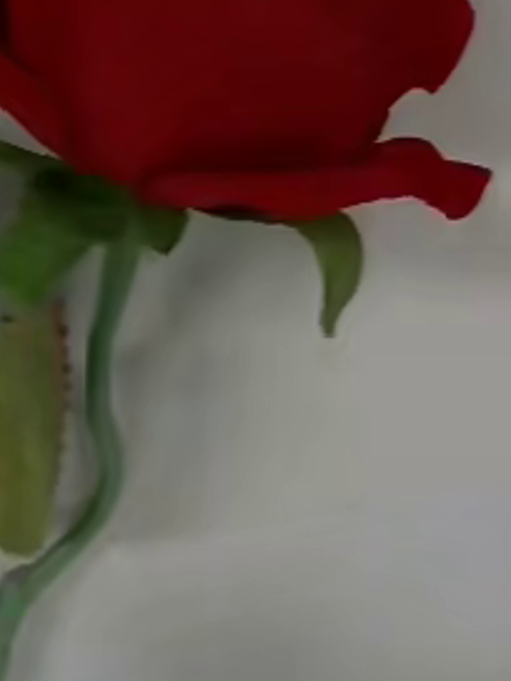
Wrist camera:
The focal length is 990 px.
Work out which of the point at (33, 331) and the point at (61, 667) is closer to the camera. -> The point at (33, 331).
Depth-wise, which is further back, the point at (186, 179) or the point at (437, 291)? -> The point at (437, 291).
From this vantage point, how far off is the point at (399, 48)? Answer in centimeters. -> About 11.6 centimeters.
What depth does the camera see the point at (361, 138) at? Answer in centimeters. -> About 12.5 centimeters.
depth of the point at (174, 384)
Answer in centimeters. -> About 17.9 centimeters.
